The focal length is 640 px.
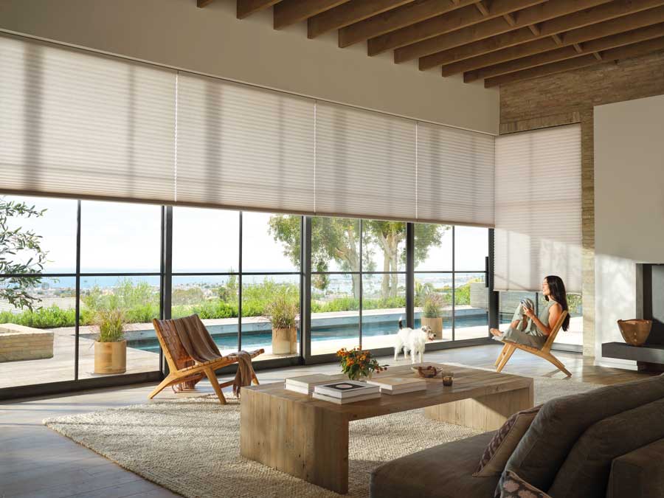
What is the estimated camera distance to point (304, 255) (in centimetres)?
747

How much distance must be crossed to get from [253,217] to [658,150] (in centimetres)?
1022

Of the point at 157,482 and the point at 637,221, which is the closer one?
the point at 157,482

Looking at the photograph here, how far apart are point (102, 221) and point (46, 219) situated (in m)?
4.80

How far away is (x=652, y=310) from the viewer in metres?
7.60

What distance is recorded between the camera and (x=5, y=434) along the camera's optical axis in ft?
14.8

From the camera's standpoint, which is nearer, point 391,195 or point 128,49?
point 128,49

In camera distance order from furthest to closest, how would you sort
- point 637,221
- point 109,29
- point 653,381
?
point 637,221
point 109,29
point 653,381

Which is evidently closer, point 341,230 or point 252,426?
point 252,426

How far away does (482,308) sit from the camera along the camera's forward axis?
9.82m

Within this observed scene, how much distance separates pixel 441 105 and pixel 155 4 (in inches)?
162

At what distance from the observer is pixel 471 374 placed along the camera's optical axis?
4.79 m

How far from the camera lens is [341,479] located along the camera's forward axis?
343cm

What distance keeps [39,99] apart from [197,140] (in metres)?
1.48

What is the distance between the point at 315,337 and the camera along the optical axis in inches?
327

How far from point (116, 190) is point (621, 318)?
597 cm

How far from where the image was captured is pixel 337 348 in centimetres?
853

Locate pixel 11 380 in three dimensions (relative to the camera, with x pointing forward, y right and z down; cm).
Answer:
(632, -316, 130)

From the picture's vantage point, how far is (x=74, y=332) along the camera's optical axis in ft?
20.0

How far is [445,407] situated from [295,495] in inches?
76.9

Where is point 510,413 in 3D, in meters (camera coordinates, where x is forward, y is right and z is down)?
(4.65, 1.29, 1.19)

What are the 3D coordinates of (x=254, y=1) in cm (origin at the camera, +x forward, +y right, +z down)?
(623, -75, -240)

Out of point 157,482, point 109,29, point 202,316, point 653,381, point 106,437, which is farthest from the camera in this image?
point 202,316
